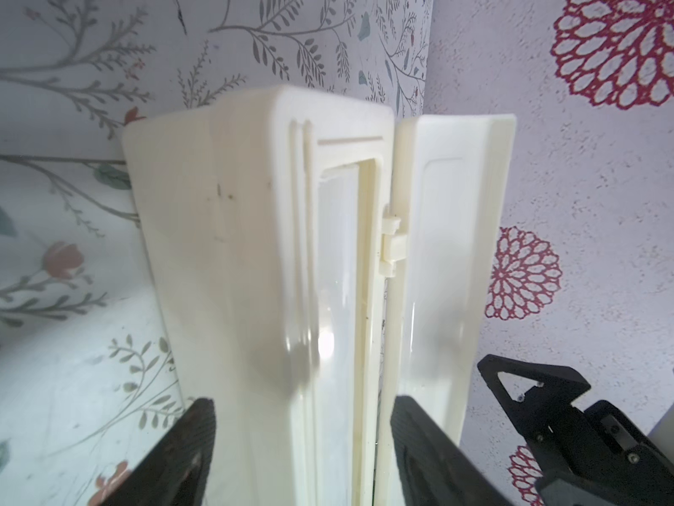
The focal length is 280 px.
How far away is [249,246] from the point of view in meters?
0.078

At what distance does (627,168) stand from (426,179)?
50.9 cm

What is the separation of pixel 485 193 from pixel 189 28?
0.155 meters

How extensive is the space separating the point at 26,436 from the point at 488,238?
21.2cm

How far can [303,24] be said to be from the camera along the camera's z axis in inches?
6.96

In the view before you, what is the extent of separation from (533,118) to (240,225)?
1.853 ft

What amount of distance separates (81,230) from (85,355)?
0.045 metres

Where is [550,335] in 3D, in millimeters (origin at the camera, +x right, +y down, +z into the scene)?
(379, 138, 546)

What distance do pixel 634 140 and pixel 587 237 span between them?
0.137 m

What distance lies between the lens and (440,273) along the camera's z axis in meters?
0.149

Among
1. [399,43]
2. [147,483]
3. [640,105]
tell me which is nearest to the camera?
[147,483]

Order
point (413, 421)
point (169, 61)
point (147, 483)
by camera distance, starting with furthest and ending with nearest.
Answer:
point (169, 61) > point (413, 421) > point (147, 483)

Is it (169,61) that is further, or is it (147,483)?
(169,61)

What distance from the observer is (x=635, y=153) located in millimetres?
445

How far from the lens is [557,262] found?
0.516m

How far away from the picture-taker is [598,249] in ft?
1.599

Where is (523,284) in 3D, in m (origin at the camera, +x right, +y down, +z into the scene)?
(0.335, 0.054, 0.547)

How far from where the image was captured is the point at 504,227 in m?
0.539

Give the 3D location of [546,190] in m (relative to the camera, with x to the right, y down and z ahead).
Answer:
(0.342, -0.096, 0.499)

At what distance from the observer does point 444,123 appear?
0.123m

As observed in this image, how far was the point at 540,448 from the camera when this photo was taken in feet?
0.811

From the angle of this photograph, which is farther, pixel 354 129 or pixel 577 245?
pixel 577 245

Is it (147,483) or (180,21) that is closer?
(147,483)
